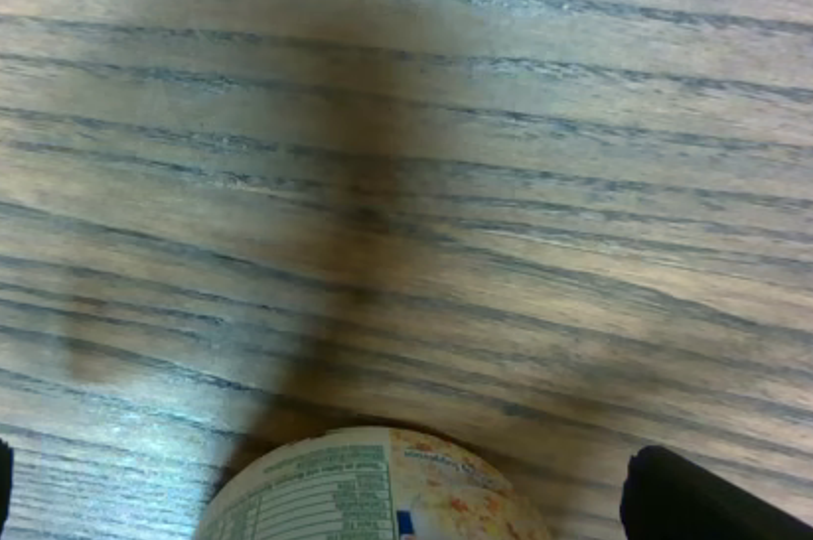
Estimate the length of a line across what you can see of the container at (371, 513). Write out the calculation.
Actual size ~ 5.4 cm
Opposite edges: (206, 513), (535, 513)
Size in pixels = 535 - 206 = 329 px
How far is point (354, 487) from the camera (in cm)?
9.5
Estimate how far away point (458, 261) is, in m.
0.10
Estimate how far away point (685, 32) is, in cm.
9.4
